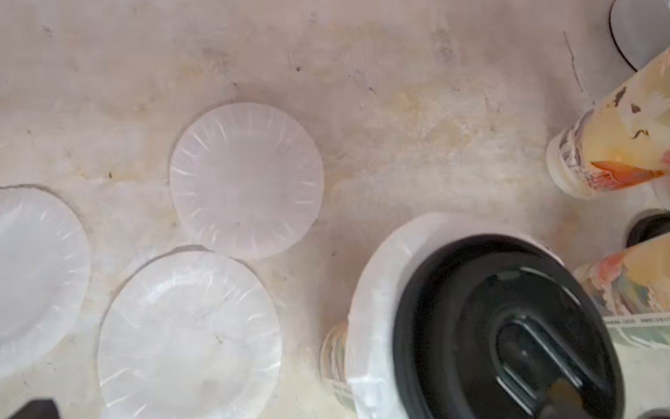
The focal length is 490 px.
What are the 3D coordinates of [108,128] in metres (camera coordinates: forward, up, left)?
(0.359, 0.059, 0.175)

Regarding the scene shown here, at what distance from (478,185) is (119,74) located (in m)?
0.312

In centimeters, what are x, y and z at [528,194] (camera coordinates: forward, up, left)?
(44.1, 1.5, -16.5)

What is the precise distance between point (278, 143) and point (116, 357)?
7.15 inches

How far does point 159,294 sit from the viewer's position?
0.339 metres

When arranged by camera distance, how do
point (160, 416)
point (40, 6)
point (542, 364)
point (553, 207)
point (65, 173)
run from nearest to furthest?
point (542, 364)
point (160, 416)
point (65, 173)
point (40, 6)
point (553, 207)

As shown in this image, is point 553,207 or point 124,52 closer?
point 124,52

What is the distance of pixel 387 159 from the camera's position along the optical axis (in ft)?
1.359

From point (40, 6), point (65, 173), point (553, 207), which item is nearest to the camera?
point (65, 173)

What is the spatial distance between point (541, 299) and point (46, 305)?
0.292 metres

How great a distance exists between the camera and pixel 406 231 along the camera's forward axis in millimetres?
209

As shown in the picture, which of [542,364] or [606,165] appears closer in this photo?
[542,364]

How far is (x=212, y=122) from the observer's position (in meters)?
0.375

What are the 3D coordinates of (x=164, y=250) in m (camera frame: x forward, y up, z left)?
(0.349, -0.027, 0.124)

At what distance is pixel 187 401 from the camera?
32.4 centimetres

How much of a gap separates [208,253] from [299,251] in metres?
0.068

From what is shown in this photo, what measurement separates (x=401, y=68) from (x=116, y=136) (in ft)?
0.829

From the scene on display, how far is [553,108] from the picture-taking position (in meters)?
0.474

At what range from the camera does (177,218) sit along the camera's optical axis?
353 millimetres

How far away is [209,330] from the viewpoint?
1.120ft

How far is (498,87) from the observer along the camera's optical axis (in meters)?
0.464

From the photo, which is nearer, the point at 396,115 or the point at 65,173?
the point at 65,173

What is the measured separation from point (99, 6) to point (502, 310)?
1.234ft
